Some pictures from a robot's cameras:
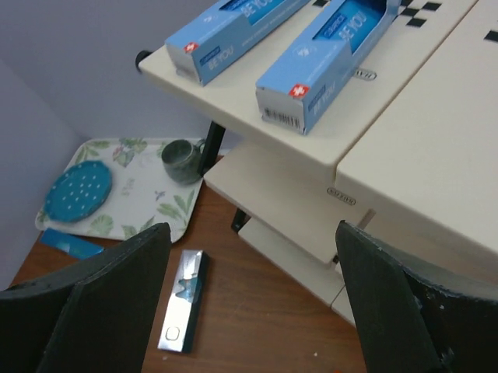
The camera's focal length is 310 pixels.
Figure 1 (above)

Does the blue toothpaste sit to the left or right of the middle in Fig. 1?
Right

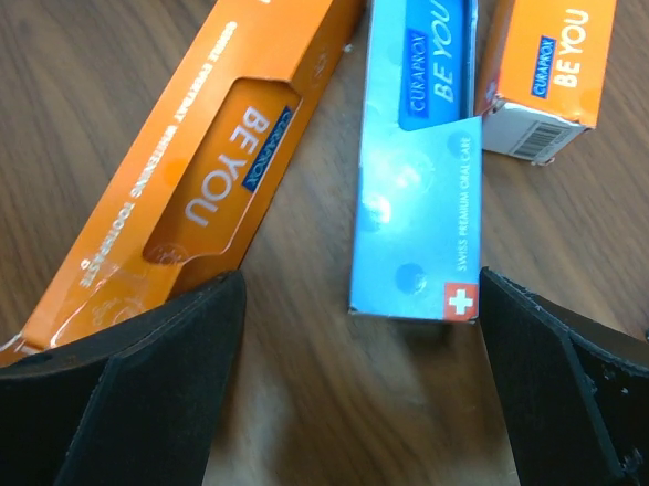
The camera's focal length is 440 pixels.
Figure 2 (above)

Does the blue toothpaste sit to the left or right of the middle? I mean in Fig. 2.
Right

